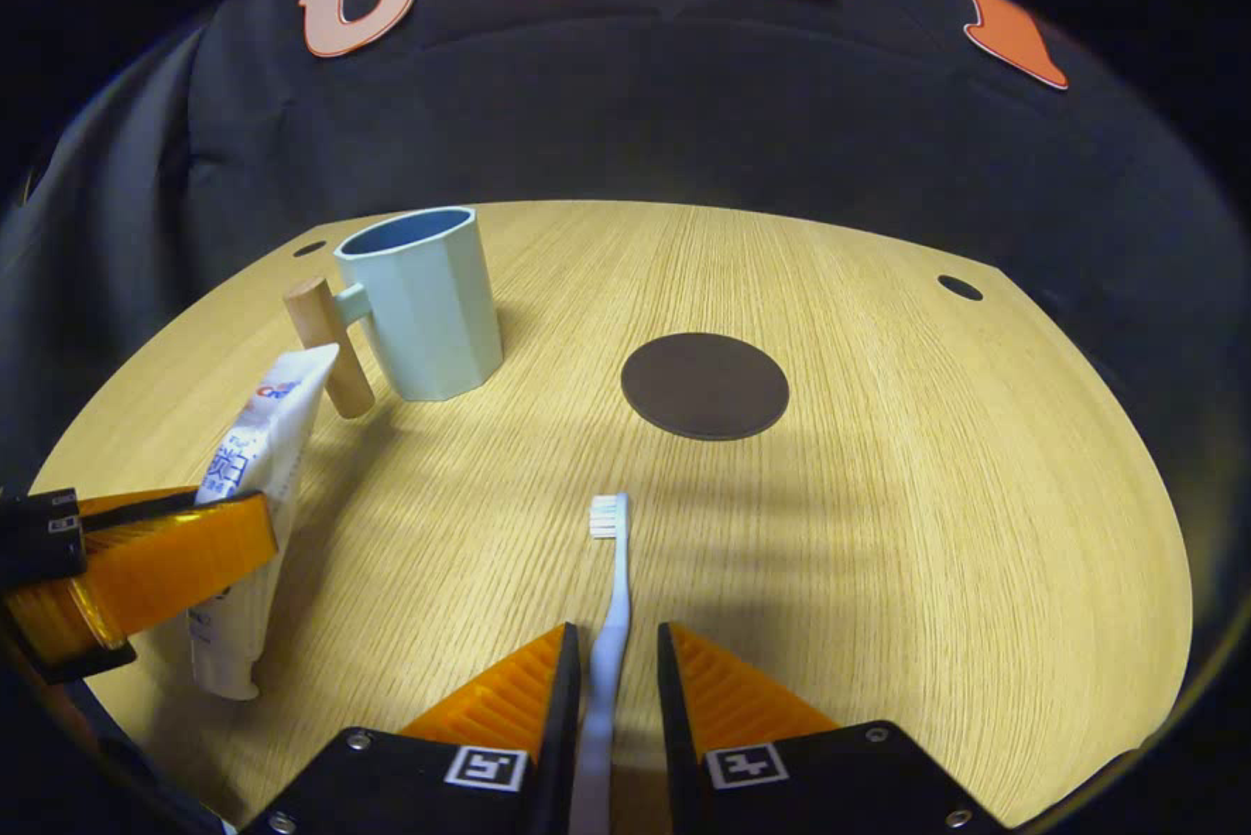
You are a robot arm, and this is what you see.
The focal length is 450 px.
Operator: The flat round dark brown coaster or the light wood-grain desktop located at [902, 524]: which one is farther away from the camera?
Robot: the flat round dark brown coaster
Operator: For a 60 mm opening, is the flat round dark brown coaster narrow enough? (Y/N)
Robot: N
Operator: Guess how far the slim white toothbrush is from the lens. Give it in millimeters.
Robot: 137 mm
